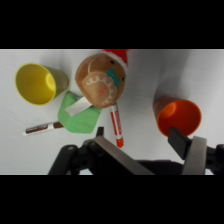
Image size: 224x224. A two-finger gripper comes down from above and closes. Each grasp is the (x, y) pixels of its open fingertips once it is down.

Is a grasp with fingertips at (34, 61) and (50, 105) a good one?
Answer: Yes

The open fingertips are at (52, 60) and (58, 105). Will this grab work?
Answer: Yes

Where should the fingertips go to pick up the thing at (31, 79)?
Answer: [[38, 60], [51, 105]]

